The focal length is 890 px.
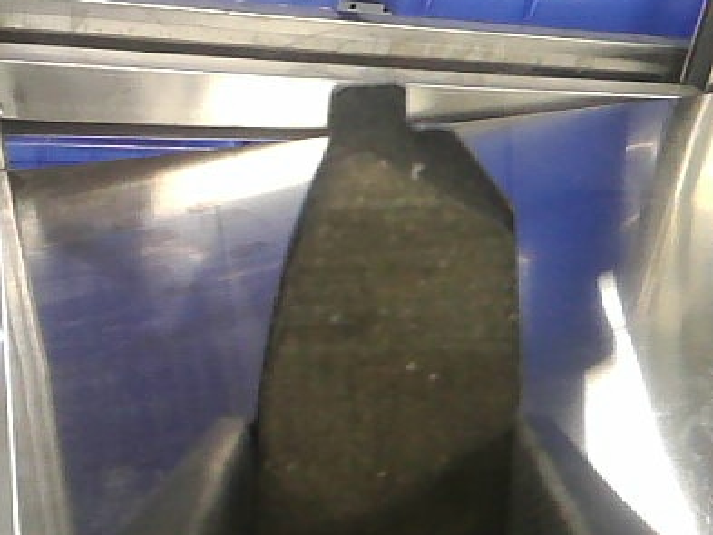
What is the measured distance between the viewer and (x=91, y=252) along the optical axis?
1.705 ft

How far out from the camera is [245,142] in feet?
2.150

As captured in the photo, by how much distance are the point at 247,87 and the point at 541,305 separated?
26.1 centimetres

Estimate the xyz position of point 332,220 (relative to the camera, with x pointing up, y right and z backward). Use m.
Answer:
(0.006, -0.003, -0.111)

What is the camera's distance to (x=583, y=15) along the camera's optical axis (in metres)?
0.794

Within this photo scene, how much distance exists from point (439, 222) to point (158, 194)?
0.487 metres

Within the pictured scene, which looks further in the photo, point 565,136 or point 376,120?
point 565,136

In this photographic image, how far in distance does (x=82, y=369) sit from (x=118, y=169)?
7.65 inches

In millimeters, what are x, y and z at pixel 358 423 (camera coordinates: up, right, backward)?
(-19, 0, -109)

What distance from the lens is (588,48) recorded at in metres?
0.756

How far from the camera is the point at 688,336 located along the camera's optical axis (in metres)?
0.491

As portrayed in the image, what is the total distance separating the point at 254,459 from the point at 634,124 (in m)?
0.661

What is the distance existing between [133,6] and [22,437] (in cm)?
32.3

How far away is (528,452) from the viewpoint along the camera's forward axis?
0.105 meters

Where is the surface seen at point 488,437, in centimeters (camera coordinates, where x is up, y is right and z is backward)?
(-2.1, 1.7, -11.2)

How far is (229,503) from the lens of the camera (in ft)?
0.314

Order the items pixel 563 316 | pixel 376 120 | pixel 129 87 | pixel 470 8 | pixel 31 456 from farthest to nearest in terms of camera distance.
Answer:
pixel 470 8 → pixel 129 87 → pixel 563 316 → pixel 31 456 → pixel 376 120

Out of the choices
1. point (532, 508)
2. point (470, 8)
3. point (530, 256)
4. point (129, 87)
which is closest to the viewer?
point (532, 508)

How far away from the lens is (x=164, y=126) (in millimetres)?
631

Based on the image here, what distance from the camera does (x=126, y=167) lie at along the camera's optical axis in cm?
60.1

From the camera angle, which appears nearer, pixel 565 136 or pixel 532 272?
pixel 532 272

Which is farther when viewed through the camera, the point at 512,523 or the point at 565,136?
the point at 565,136
